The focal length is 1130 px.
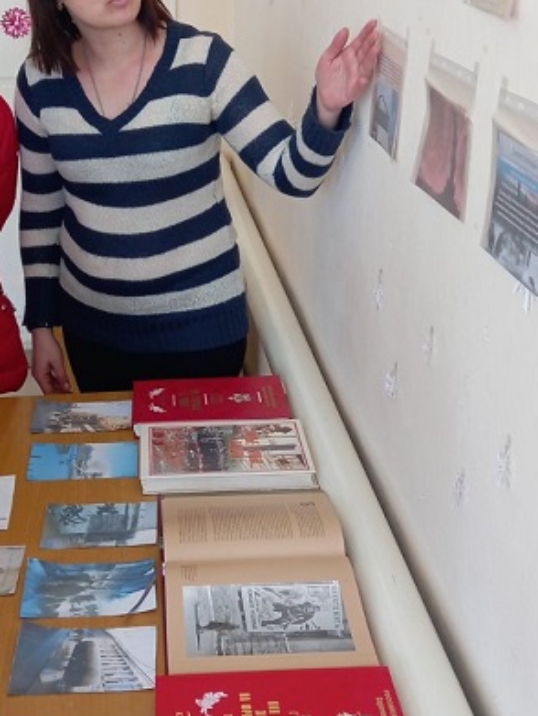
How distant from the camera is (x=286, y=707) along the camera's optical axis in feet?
3.70

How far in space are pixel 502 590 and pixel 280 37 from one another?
1.53 m

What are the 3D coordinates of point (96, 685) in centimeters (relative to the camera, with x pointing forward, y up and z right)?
(119, -34, -18)

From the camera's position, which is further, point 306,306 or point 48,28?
point 306,306

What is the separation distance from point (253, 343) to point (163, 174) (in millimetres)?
684

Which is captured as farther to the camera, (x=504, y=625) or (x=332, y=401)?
(x=332, y=401)

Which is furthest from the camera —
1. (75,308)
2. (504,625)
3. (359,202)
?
(75,308)

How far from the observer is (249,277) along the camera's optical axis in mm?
2404

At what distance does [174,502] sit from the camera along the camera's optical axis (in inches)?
59.8

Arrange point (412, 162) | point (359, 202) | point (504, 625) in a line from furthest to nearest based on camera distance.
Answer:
point (359, 202) > point (412, 162) > point (504, 625)

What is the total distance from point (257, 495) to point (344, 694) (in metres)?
0.43

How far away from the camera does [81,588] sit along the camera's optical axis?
1.35 metres

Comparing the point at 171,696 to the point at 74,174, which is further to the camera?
the point at 74,174

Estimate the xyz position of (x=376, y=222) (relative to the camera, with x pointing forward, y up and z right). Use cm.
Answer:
(150, 18, 14)

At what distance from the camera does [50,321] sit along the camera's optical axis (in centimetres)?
205

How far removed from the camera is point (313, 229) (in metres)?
1.97

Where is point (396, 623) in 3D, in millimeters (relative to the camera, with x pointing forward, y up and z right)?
(1197, -276, 132)

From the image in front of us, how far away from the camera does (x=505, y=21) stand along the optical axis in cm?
97

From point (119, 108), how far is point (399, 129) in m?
0.60

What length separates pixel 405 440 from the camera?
1381 millimetres

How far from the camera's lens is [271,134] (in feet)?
5.60

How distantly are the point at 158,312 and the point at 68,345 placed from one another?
0.80 ft

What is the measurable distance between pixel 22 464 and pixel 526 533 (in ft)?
2.94
